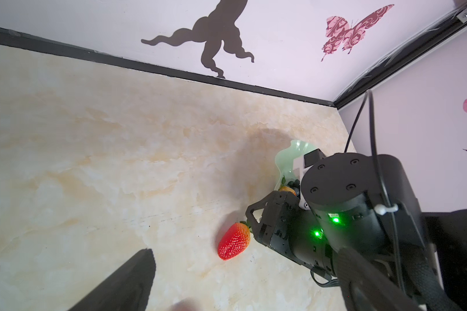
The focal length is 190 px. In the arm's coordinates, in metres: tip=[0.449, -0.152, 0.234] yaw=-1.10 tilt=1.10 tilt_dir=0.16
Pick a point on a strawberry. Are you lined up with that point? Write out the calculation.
Strawberry: at (236, 239)
Where the gripper would land if lowered vertically: (156, 272)
Error right in the picture ≈ 0.106 m
Error up in the picture ≈ 0.040 m
Picture right, in the arm's axes = (cos(yaw), sin(yaw)) = (cos(-1.10), sin(-1.10)) = (0.454, -0.891)
Picture up, in the arm's axes = (-sin(yaw), cos(yaw)) = (0.891, 0.454)
Move = error right × picture right + error up × picture up = 0.106 × (0.454, -0.891) + 0.040 × (0.891, 0.454) = (0.084, -0.076) m
Goal = tip + move = (0.449, -0.152) + (0.084, -0.076) = (0.533, -0.228) m
Length of the move = √(0.084² + (-0.076)²) = 0.113 m
Lined up (within 0.02 m)? 0.113 ≥ 0.02, so no
